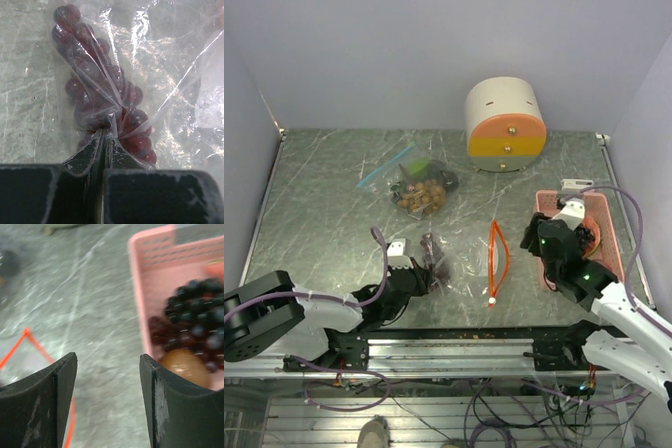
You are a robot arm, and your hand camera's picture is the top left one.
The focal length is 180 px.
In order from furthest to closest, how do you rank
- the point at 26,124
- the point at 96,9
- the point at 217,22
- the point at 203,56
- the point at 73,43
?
the point at 217,22
the point at 203,56
the point at 96,9
the point at 73,43
the point at 26,124

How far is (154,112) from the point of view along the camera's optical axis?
9.29 inches

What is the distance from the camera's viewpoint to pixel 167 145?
0.768ft

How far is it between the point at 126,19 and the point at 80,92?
0.442ft

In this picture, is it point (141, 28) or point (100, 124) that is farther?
point (141, 28)

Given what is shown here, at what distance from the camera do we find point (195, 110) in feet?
0.878

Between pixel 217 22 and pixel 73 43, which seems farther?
pixel 217 22

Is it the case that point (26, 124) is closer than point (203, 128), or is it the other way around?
point (26, 124)

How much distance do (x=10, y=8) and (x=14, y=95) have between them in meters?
0.083

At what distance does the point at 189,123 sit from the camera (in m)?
0.258

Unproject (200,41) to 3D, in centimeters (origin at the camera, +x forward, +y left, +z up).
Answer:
(31.0, -15.2, 12.2)

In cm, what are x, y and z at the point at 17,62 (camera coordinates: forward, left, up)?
(16.2, 8.4, 4.4)

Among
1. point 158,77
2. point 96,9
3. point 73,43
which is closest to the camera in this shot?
point 73,43

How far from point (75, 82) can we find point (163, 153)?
0.456 feet

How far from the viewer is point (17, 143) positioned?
150 millimetres

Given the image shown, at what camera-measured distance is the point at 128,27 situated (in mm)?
242

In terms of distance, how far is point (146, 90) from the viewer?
23.8 centimetres

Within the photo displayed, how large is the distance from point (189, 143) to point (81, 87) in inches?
6.62

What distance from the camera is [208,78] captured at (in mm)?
299

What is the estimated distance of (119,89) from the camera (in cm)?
17.9

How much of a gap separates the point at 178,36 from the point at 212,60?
0.273 ft

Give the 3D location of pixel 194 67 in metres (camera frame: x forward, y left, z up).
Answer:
(0.286, -0.130, 0.070)

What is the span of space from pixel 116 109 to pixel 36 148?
7.7 cm
